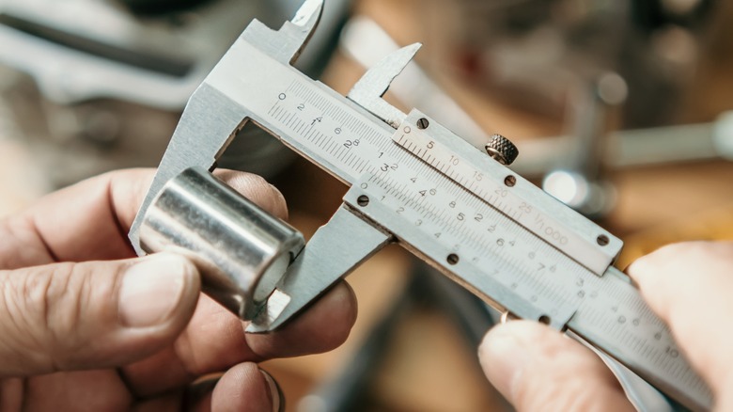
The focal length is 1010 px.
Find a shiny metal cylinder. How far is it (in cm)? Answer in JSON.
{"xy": [221, 239], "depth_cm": 19.8}
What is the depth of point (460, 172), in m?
0.213
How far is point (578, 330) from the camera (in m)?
0.205
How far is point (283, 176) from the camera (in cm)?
23.1
